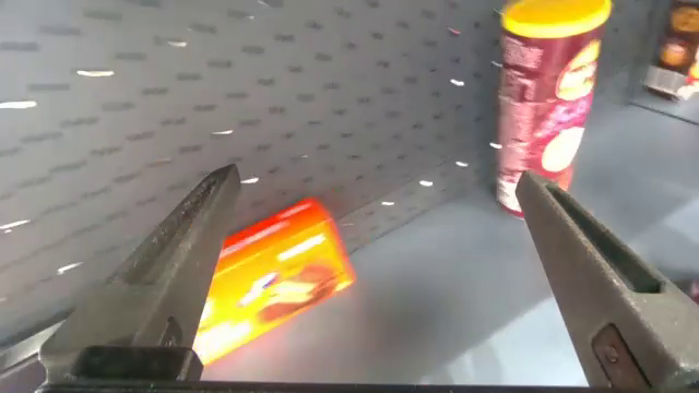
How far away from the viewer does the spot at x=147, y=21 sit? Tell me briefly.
It's about 8.5 inches away.
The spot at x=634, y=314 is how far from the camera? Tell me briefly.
Roughly 2.9 inches from the viewpoint.
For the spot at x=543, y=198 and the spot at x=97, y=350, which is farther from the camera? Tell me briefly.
The spot at x=543, y=198 is farther.
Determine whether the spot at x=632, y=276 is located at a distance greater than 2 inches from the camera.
yes
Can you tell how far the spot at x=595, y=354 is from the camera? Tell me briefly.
I'd say 3.3 inches.
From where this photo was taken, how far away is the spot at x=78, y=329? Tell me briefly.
About 2.7 inches.
